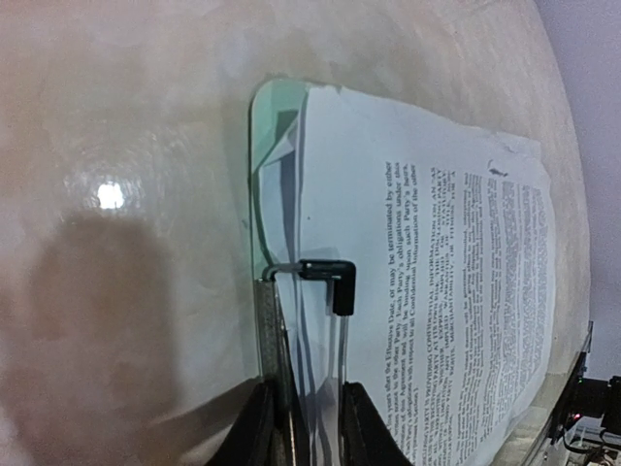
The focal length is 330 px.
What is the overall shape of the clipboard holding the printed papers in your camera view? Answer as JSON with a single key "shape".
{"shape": "rectangle with rounded corners"}

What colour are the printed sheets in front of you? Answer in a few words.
White with dark text

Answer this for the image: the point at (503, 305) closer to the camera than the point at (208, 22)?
no

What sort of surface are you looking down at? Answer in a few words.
A shiny, beige tabletop

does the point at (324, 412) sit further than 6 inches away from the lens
no

